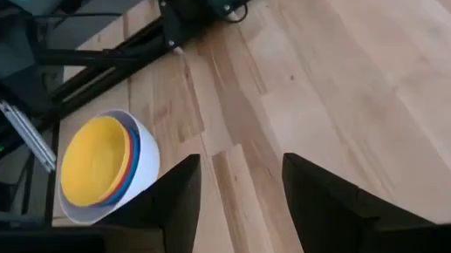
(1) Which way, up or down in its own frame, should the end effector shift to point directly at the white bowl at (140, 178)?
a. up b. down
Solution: b.
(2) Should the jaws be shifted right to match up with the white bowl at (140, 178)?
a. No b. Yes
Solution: a.
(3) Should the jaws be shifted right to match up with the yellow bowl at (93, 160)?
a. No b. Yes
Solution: a.
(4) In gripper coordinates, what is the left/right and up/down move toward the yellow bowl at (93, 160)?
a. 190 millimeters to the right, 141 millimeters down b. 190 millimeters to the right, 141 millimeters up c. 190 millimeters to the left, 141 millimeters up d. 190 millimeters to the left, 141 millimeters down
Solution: d.
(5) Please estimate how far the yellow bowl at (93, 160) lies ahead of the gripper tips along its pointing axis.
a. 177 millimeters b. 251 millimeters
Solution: b.
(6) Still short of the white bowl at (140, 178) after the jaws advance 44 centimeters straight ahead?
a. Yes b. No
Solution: b.
